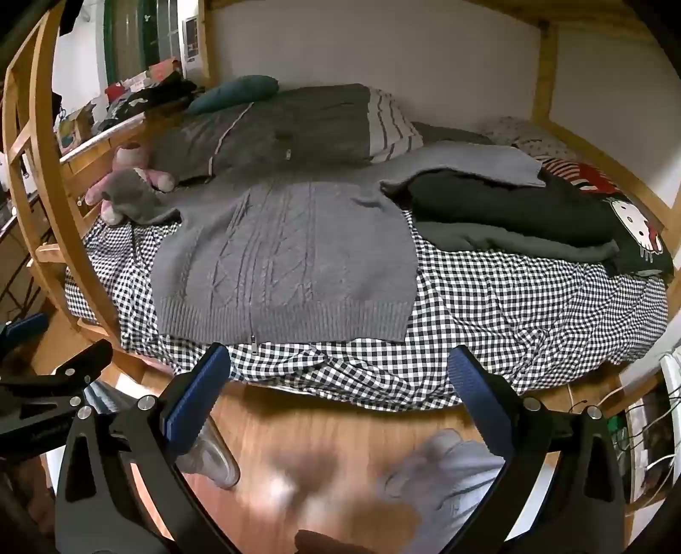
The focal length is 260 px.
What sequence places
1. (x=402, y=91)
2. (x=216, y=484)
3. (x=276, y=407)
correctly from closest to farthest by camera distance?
1. (x=216, y=484)
2. (x=276, y=407)
3. (x=402, y=91)

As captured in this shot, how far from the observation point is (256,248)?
18.22 inches

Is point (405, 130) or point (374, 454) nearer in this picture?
point (374, 454)

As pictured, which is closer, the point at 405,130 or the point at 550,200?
the point at 550,200

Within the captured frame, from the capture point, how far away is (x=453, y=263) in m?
0.452

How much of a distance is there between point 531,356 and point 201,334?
58.3 centimetres

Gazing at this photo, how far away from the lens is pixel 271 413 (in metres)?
0.713

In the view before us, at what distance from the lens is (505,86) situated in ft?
3.250

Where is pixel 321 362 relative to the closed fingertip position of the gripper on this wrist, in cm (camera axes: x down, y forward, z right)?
(9.9, 26.4, -3.1)

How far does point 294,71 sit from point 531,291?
58.58 inches

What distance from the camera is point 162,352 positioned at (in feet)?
1.383

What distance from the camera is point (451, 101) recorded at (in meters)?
1.138

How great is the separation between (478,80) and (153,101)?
1.721 metres

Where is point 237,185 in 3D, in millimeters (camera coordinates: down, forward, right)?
(-248, 646, -281)

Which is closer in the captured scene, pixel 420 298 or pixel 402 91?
pixel 420 298

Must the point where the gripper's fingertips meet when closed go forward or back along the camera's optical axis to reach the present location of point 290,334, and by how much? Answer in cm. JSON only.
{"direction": "forward", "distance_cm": 27.5}

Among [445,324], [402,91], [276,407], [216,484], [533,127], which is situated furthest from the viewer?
[402,91]

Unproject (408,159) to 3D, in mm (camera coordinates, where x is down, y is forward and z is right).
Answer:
(-268, 543, 157)

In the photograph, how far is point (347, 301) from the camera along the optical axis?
40.4 centimetres

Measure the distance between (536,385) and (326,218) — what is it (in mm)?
557

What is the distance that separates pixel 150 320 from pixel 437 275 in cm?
53.4

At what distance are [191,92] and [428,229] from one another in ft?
4.827

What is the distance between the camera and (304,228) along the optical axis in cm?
51.2

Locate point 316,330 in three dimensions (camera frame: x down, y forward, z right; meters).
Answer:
(0.085, 0.402, -0.036)

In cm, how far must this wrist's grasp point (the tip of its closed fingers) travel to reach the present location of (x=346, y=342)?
28.6

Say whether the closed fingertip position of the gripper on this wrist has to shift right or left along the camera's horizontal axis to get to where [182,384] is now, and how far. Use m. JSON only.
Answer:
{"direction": "left", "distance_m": 0.059}

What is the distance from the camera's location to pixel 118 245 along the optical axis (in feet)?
1.667
